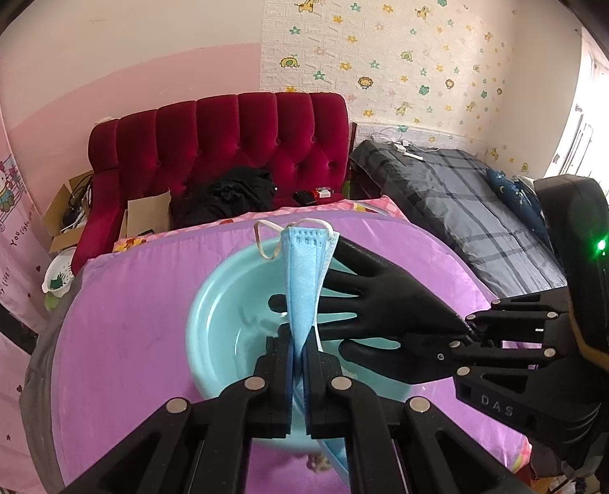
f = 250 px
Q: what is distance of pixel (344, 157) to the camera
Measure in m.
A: Approximately 1.230 m.
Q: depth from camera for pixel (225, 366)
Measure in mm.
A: 271 mm or so.
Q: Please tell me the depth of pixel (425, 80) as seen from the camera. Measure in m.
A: Roughly 1.198 m from the viewpoint.
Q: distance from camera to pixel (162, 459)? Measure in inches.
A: It's roughly 1.4 in from the lens.
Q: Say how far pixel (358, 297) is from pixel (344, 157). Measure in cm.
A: I get 117.7 cm.
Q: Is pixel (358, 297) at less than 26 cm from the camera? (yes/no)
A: Yes.
